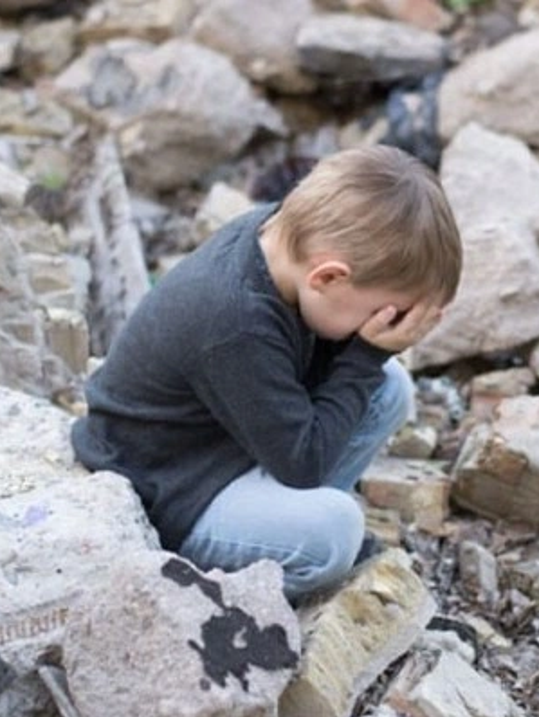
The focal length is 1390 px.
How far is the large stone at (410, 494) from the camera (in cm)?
374.0
